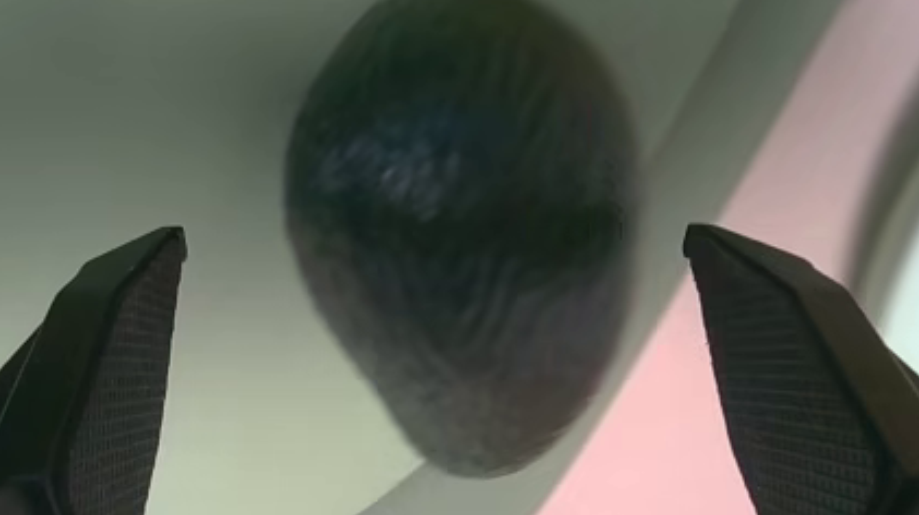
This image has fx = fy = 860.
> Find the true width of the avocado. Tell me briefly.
The breadth of the avocado is about 0.063 metres.
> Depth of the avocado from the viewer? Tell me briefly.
Relative to the camera, the avocado sits at a depth of 0.126 metres.
